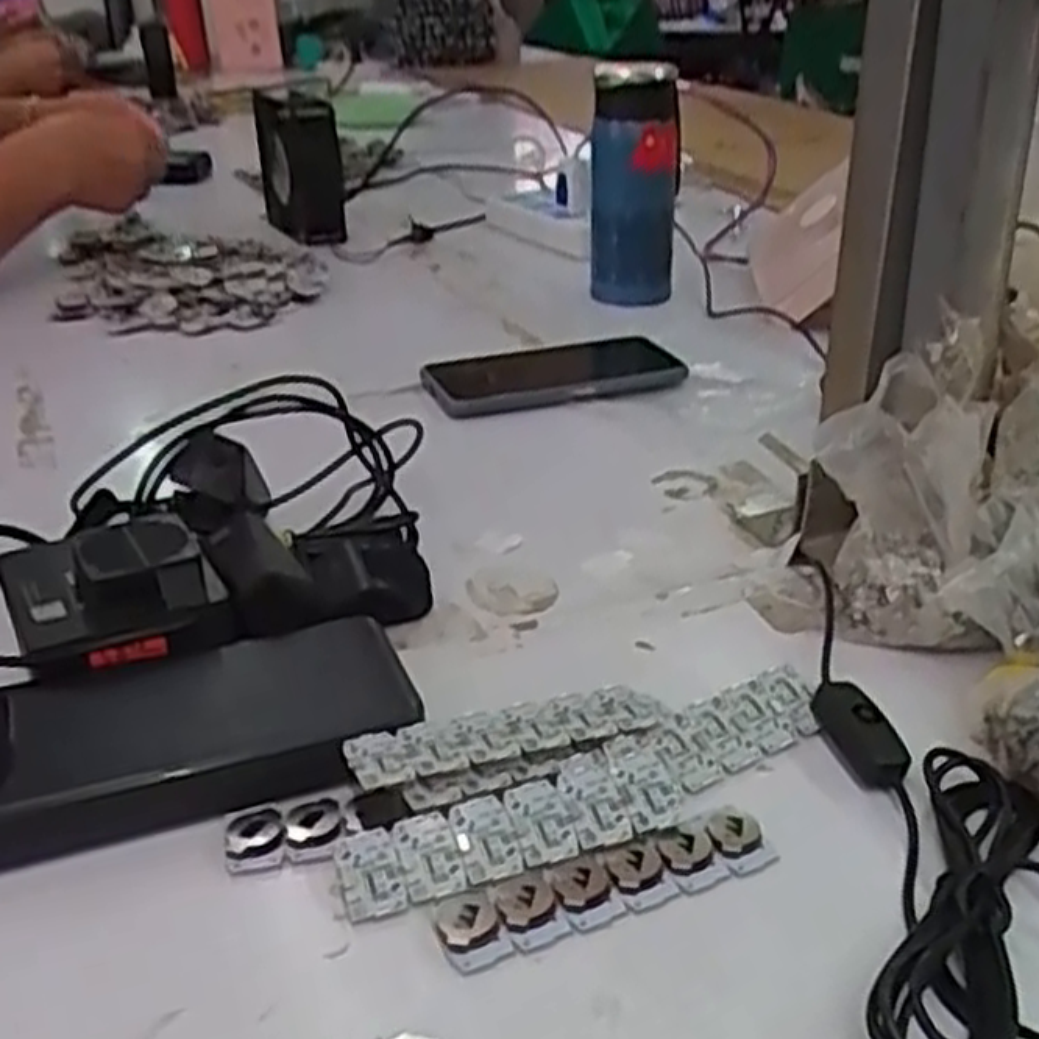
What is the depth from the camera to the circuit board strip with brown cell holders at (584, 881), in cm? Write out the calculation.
Edge pixels: (438, 941), (761, 829)
True size across the line of sight: about 10.4 cm
Size in pixels = sqrt((761 - 438)^2 + (941 - 829)^2) = 342 px
Focal length: about 1140 px
Distance = focal length * true size / size in pixels = 1140 * 10.4 / 342 = 34.7 cm
